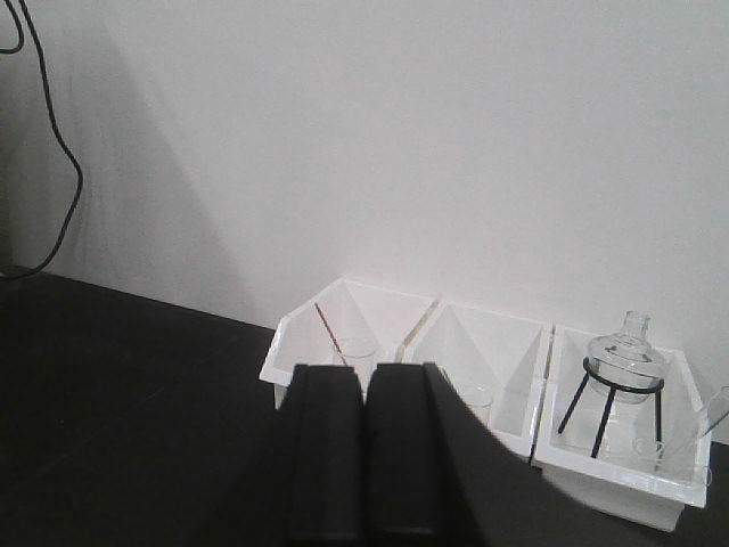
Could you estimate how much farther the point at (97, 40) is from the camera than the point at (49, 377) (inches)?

7.1 inches

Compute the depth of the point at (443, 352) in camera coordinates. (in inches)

30.2 inches

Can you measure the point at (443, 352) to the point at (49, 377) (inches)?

20.2 inches

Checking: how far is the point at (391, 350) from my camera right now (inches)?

25.3 inches

